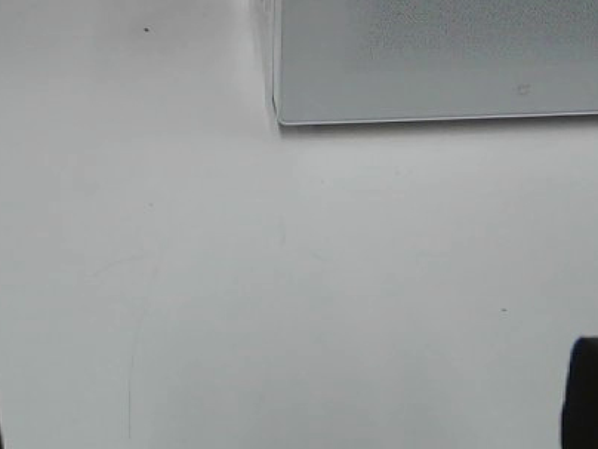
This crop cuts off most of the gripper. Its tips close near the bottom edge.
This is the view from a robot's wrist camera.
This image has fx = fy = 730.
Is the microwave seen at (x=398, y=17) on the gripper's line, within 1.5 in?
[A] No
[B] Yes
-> [A] No
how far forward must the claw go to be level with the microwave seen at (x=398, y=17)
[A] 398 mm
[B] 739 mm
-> [A] 398 mm
